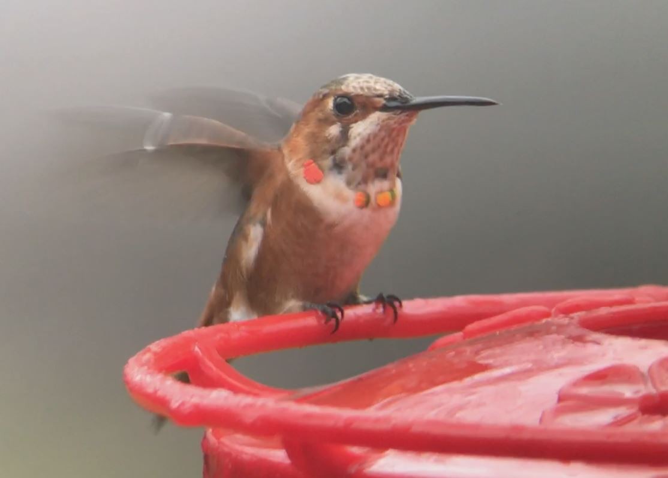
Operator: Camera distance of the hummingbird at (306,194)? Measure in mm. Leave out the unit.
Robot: 164
